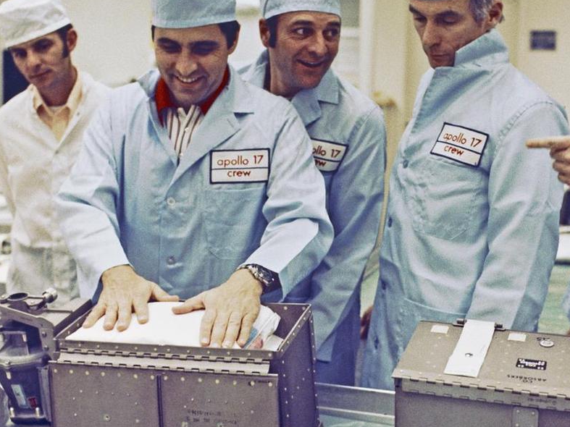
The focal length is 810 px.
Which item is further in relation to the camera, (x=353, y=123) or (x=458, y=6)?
(x=353, y=123)

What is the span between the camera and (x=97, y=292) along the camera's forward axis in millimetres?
1593

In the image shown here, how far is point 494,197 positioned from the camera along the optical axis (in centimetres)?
156

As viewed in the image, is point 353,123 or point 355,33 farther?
point 355,33

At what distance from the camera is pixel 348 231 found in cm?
191

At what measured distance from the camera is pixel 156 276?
1.75m

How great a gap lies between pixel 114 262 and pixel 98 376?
304 millimetres

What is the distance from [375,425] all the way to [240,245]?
0.46m

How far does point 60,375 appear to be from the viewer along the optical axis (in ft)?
4.17

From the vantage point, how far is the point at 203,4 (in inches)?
65.1

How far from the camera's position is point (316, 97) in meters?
1.98

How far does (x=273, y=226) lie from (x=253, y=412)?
478 mm

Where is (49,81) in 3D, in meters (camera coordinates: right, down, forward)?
(-0.72, -0.40, 2.50)

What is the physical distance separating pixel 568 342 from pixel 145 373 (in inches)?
26.0

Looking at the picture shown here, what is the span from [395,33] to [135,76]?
2332 mm

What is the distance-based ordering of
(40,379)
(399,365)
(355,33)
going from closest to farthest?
(399,365), (40,379), (355,33)

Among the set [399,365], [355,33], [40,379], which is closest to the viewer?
[399,365]

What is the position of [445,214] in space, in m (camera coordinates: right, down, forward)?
(0.33, 0.00, 1.65)

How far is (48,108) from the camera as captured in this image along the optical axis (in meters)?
2.55

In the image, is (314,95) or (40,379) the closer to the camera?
(40,379)

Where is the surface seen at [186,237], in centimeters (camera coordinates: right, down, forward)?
(-21, 5, 171)

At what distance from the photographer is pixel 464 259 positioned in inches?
64.0

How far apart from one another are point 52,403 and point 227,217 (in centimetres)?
56
